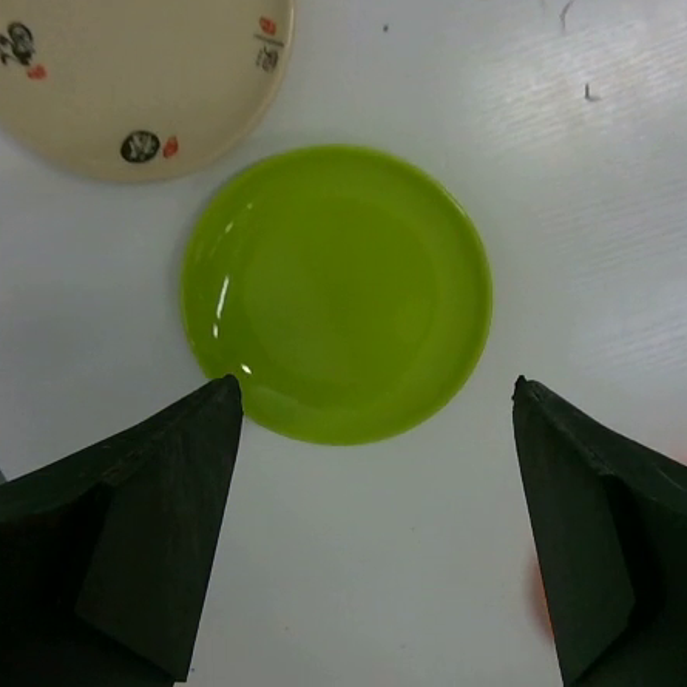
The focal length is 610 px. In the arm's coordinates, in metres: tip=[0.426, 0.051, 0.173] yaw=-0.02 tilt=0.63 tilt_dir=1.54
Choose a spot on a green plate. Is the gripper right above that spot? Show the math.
Green plate: at (337, 284)
Spot straight below the gripper: (386, 279)
Offset right in the image ≈ -0.025 m
Offset up in the image ≈ -0.002 m
Image right, in the arm's axes = (cos(yaw), sin(yaw)) = (cos(-0.02), sin(-0.02)) = (1.000, -0.020)
Image up, in the arm's axes = (-sin(yaw), cos(yaw)) = (0.020, 1.000)
Move = offset right × image right + offset up × image up = -0.025 × (1.000, -0.020) + (-0.002) × (0.020, 1.000) = (-0.025, -0.002) m
Goal = tip + move = (0.426, 0.051) + (-0.025, -0.002) = (0.401, 0.049) m
Distance to move = √((-0.025)² + (-0.002)²) = 0.025 m
Lined up (within 0.02 m)? 0.025 ≥ 0.02, so no
